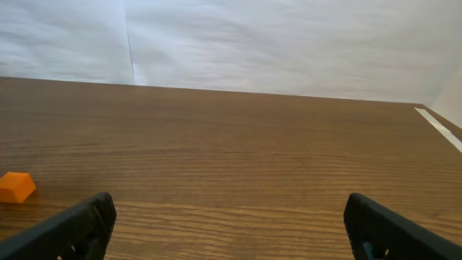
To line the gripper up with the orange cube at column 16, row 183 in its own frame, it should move 26.4 cm to the left and 11.7 cm down.
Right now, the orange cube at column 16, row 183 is 32.4 cm from the gripper tips.
